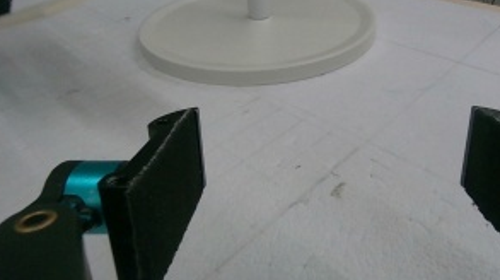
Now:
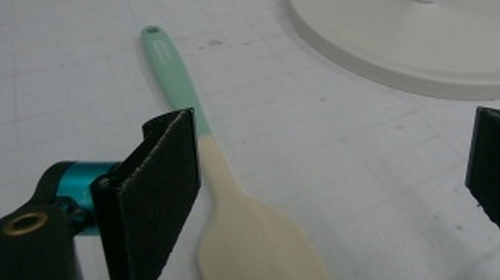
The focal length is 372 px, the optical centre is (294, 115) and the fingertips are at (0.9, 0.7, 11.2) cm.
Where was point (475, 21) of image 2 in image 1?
[303, 22]
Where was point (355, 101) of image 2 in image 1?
[208, 103]
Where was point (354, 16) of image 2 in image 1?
[200, 41]
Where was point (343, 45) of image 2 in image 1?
[191, 63]
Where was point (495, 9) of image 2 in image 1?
[321, 11]
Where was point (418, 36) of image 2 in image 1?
[257, 43]
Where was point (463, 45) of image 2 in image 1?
[294, 40]
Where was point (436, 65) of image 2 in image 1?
[272, 59]
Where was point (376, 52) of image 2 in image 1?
[220, 61]
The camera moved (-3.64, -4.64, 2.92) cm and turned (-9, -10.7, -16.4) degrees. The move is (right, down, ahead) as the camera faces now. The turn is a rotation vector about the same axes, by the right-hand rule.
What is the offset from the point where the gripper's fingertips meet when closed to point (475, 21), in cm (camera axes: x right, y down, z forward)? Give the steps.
Same point in image 1: (303, 22)
Lens distortion: small
Without the rotation = (303, 22) rotated by (9, 10.7, 16.4) degrees = (413, -29)
Shift in x = 413 - 475 = -62 px
Pixels from centre = 413 - 294 = 119 px
Depth = (focal length · move right - pixels from centre · move ahead) / shift = (372 · (-3.64) - 119 · 2.92) / (-62) = (-1354.08 - 347.48) / (-62) = -1701.56 / (-62) = 27.4 cm
Right of the camera = (x - centre x) · depth / focal length = (475 - 294) · 27.4 / 372 = 13.3 cm
Down from the camera = (y - centre y) · depth / focal length = (21 - 115) · 27.4 / 372 = -6.9 cm
Offset = (right, down, depth) - fingertips = (13.3, -6.9, 27.4) - (0.9, 0.7, 11.2) = (12.4, -7.6, 16.2) cm
Between the fingers? no
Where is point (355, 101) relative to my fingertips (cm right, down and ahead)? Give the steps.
Same point in image 1: (208, 103)
Lens distortion: small
Without the rotation = (208, 103) rotated by (9, 10.7, 16.4) degrees = (292, 31)
Shift in y = 31 - 101 = -70 px
Pixels from centre = 31 - 115 = -84 px
Depth = (focal length · move down - pixels from centre · move ahead) / shift = (372 · (-4.64) - (-84) · 2.92) / (-70) = (-1726.08 - (-245.28)) / (-70) = -1480.8 / (-70) = 21.2 cm
Right of the camera = (x - centre x) · depth / focal length = (355 - 294) · 21.2 / 372 = 3.5 cm
Down from the camera = (y - centre y) · depth / focal length = (101 - 115) · 21.2 / 372 = -0.8 cm
Offset = (right, down, depth) - fingertips = (3.5, -0.8, 21.2) - (0.9, 0.7, 11.2) = (2.6, -1.5, 10.0) cm
Between the fingers? no
